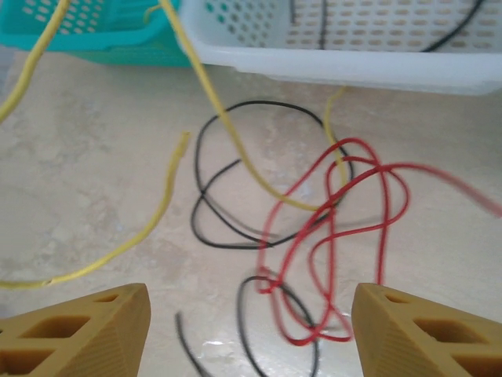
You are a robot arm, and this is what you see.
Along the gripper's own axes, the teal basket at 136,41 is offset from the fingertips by 9.1 cm to the left, 6.6 cm up and 19.6 cm forward.
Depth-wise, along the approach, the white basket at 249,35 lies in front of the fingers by 24.7 cm.
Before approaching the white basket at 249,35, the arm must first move 0.3 cm to the left and 6.9 cm up.
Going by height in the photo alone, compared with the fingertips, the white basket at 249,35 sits higher.
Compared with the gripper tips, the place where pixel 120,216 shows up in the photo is higher.
